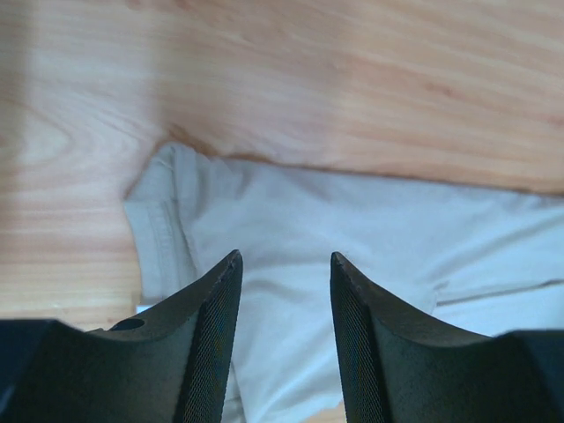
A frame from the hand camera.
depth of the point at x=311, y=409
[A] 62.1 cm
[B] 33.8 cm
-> B
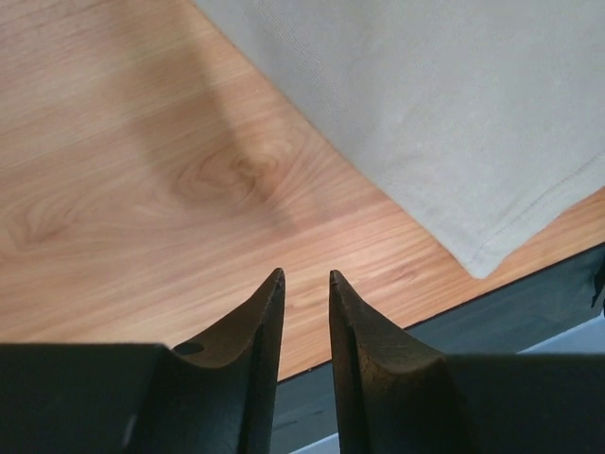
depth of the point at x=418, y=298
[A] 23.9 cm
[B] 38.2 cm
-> A
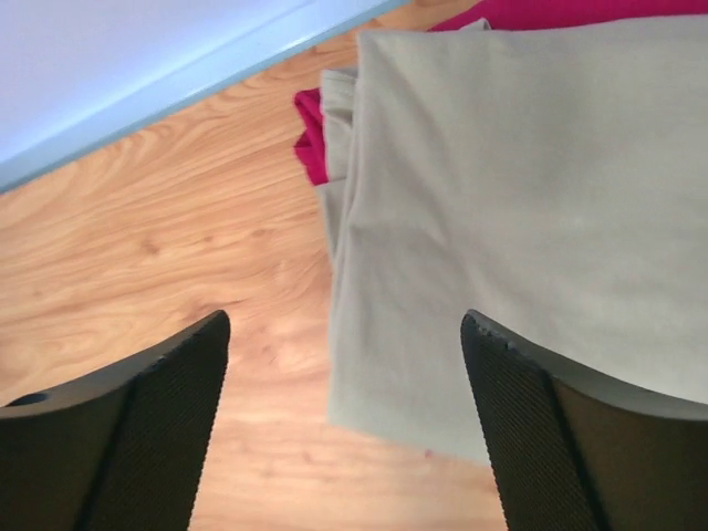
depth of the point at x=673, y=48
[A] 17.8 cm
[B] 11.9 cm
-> A
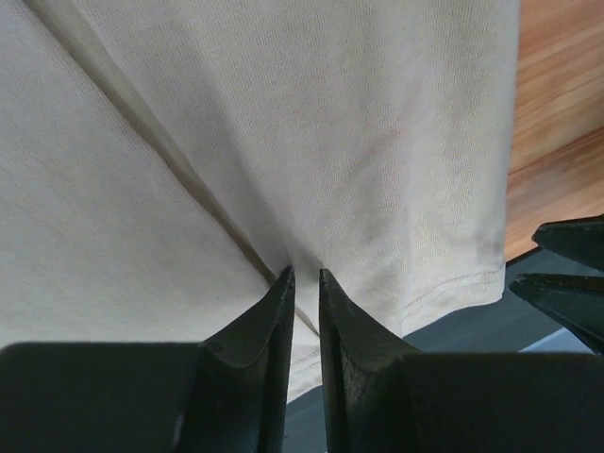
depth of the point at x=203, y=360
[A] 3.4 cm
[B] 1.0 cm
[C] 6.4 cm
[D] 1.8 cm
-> A
